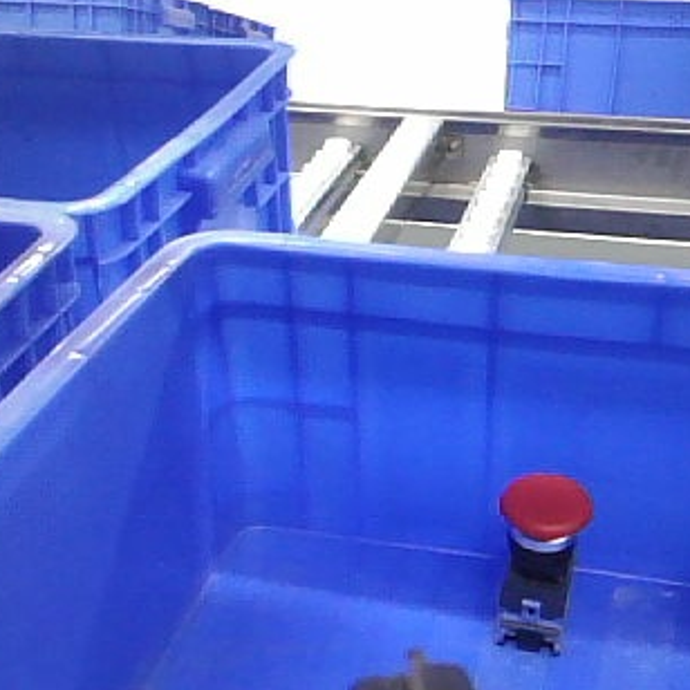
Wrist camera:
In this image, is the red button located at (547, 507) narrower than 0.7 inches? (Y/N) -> N
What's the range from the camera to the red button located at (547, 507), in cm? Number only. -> 44.6
